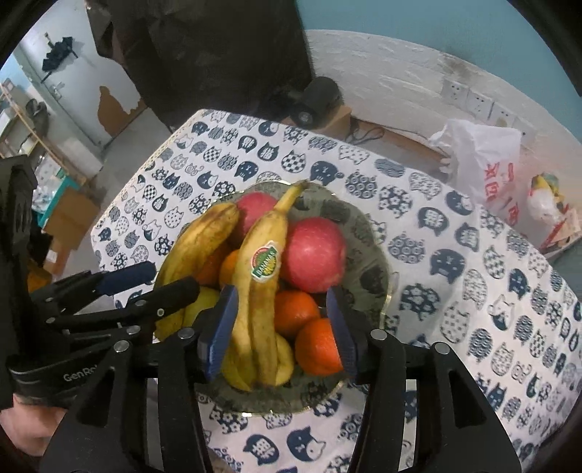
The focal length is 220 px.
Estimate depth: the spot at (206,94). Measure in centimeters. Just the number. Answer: 51.2
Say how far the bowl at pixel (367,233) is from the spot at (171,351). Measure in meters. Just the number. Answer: 0.182
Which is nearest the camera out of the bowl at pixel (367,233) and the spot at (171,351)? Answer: spot at (171,351)
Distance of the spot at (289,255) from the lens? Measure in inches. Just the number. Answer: 7.4
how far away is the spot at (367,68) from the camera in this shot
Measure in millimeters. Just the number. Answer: 571
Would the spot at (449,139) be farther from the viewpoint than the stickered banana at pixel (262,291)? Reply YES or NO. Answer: YES
